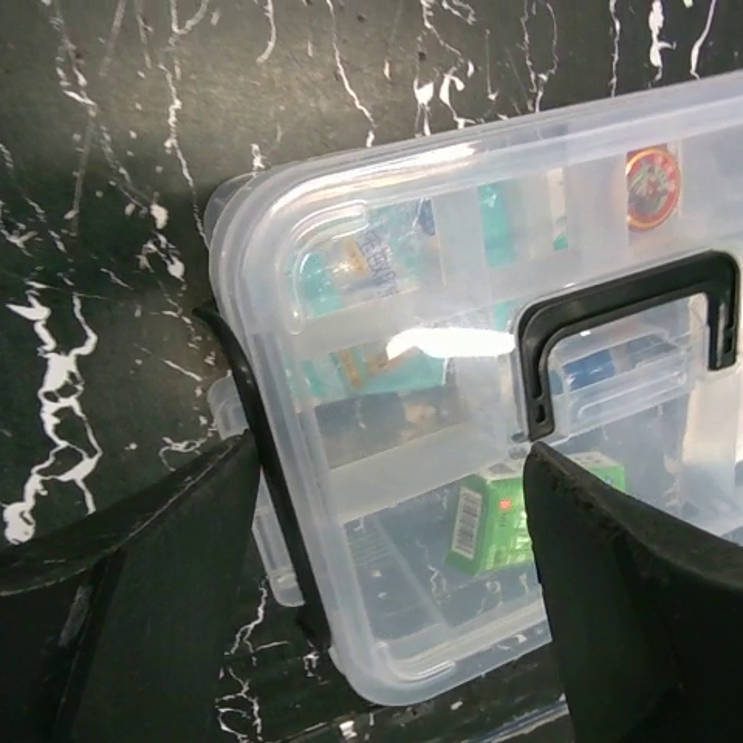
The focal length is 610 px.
the dark handle @ (711, 274) L/R of the gripper	Right.
left/right shift for the lid @ (621, 282)	Right 68mm.
the lid @ (621, 282) along-axis offset from the jaw tips	54mm.
